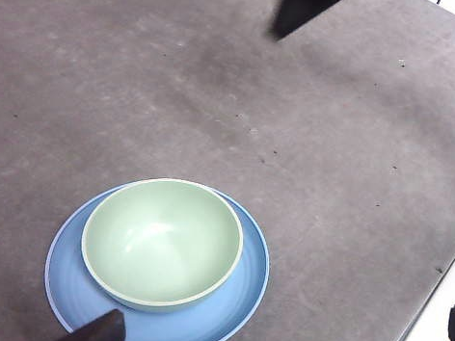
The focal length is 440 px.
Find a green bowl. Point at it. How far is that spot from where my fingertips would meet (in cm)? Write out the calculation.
Where the fingertips would meet: at (292, 319), depth: about 12.3 cm
Green bowl: at (162, 240), depth: about 45.3 cm
Ahead = object depth - fingertip depth = 45.3 - 12.3 = 33.0 cm
Right of the fingertips: about -13.2 cm
Down from the fingertips: about -0.3 cm
Total distance = sqrt(ahead^2 + right^2 + down^2) = sqrt(33.0^2 + (-13.2)^2 + (-0.3)^2) = 35.5 cm
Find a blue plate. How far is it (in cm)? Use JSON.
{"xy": [160, 338], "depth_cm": 38.6}
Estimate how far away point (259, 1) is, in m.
0.81
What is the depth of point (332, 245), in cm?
49.5
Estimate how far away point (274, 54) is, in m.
0.71
